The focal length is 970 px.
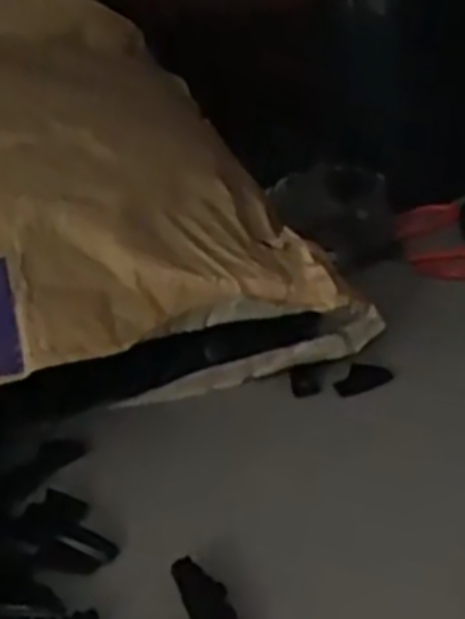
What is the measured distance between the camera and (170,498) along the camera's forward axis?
624mm

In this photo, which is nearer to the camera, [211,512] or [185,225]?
[211,512]

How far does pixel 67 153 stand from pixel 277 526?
0.341m

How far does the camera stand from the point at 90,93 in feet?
2.725

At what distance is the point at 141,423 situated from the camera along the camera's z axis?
0.687 metres

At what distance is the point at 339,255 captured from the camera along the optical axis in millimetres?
875

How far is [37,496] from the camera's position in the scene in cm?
63.4

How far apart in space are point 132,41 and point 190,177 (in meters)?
0.359

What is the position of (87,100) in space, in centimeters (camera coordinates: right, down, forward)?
(-12.1, -17.5, 82.0)

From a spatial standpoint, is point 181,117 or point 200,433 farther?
point 181,117

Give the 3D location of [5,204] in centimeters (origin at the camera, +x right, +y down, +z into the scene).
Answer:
(-16.2, -7.5, 70.0)

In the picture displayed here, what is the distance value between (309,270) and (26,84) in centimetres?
31.8

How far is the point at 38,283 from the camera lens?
2.170 ft

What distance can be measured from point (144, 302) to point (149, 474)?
4.84 inches

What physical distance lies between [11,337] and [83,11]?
52.1 cm

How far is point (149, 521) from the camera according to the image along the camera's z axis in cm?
60.3

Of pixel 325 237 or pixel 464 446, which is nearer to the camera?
pixel 464 446

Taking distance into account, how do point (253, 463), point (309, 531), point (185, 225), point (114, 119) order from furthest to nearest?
1. point (114, 119)
2. point (185, 225)
3. point (253, 463)
4. point (309, 531)

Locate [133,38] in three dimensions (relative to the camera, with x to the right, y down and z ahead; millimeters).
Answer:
(-108, -297, 1072)

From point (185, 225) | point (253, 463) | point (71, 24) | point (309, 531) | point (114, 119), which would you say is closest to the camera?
point (309, 531)

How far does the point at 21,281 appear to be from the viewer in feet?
2.168

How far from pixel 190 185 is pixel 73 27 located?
37.2 centimetres

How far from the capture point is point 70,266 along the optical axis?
678mm
